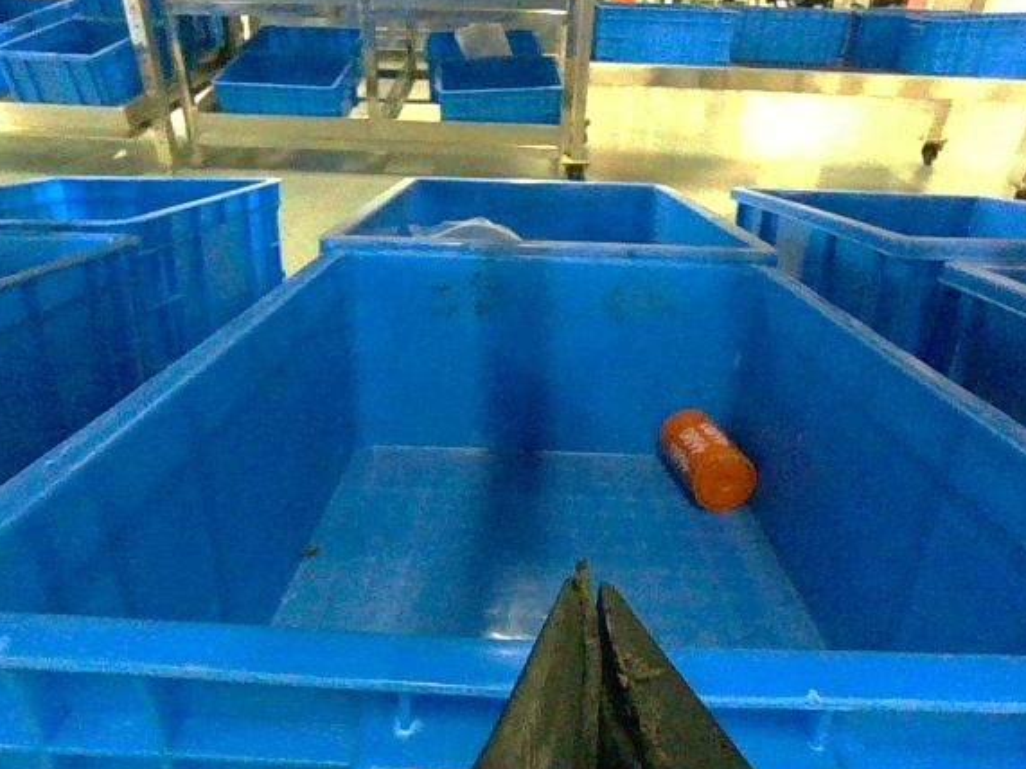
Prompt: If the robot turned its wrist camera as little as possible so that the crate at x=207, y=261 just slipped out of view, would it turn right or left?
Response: Right

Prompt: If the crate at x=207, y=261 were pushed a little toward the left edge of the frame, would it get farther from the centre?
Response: Yes

